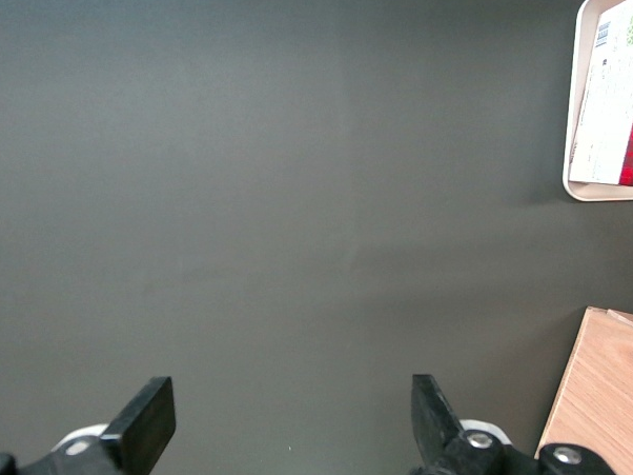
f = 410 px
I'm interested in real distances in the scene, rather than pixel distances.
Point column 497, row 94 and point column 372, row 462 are 57.3 cm apart.
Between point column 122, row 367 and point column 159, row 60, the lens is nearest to point column 159, row 60.
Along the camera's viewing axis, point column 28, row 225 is 57.1 cm out.
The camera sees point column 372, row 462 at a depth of 63.8 cm.
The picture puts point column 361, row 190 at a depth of 55.4 cm.
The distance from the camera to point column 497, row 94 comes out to 52.6 cm.
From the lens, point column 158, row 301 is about 58.8 cm away.
